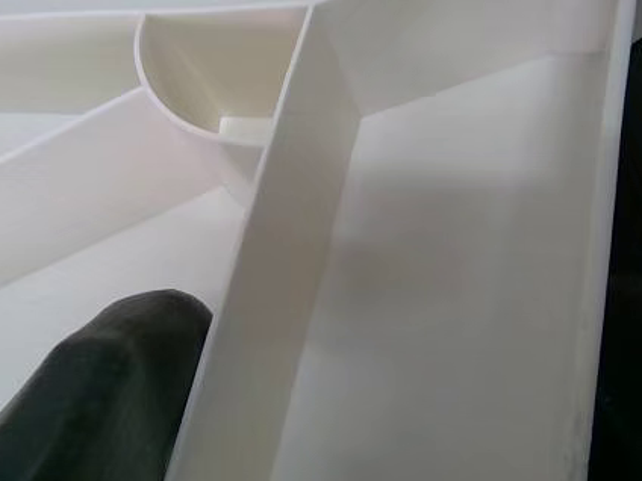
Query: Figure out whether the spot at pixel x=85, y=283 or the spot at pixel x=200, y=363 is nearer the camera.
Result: Pretty sure it's the spot at pixel x=200, y=363.
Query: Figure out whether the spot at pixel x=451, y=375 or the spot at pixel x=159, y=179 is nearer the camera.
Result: Pretty sure it's the spot at pixel x=451, y=375.
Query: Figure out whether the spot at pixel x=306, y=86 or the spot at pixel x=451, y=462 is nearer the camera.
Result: Pretty sure it's the spot at pixel x=451, y=462.
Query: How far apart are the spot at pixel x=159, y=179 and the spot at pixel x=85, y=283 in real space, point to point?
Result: Approximately 3.2 centimeters.
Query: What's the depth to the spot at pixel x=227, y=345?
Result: I'd say 8.6 centimeters.
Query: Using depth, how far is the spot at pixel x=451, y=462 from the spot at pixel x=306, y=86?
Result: Approximately 6.7 centimeters.
